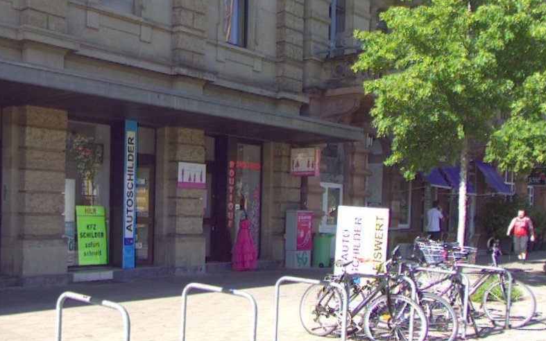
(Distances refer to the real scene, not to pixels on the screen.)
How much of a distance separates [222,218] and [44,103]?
5896mm

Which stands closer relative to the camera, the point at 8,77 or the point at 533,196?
the point at 8,77

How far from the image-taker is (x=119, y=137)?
1369 centimetres

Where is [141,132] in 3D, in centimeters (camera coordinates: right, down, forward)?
(-278, -81, 1451)

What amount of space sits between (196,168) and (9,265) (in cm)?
502

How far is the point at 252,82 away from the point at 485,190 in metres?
13.9

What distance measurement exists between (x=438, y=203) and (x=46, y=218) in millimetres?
14249

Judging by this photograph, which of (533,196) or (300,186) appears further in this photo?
(533,196)

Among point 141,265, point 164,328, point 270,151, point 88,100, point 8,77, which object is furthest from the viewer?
point 270,151

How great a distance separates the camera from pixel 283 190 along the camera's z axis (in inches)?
706

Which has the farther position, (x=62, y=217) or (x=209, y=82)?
(x=209, y=82)

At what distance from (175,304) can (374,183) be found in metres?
14.3

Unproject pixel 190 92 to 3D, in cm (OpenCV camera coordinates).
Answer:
(-180, -163, 1506)

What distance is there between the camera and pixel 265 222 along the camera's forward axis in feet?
59.0

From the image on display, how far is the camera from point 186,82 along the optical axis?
14944 millimetres

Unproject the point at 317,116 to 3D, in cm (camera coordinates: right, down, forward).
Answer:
(107, -136, 1901)

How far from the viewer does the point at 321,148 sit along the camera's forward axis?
19320 millimetres

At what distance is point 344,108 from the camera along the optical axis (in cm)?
1918

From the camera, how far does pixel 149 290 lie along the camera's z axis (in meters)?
11.6

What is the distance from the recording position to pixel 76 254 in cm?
1356

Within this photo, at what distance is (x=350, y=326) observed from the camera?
8.84 meters

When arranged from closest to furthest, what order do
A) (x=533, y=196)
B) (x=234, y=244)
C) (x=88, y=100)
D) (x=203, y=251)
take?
(x=88, y=100)
(x=203, y=251)
(x=234, y=244)
(x=533, y=196)

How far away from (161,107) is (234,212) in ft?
15.7
